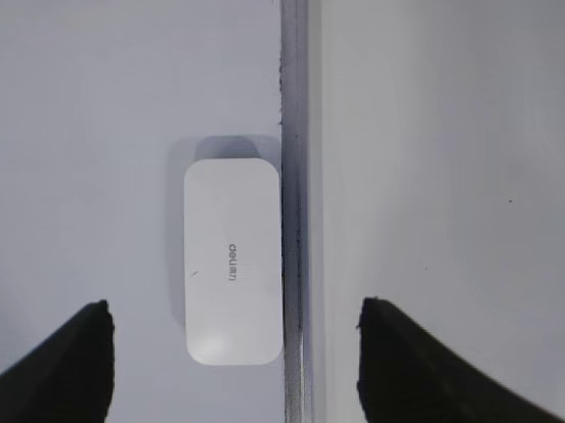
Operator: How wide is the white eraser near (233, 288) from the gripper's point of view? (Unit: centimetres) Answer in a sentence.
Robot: A grasp on the white eraser near (233, 288) requires a jaw opening of about 6.0 cm.
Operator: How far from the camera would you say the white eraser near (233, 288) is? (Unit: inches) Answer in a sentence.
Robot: The white eraser near (233, 288) has a depth from the camera of 12.5 in.
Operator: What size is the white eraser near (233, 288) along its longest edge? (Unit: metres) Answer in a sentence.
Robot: The object referred to as the white eraser near (233, 288) is roughly 0.132 m long.
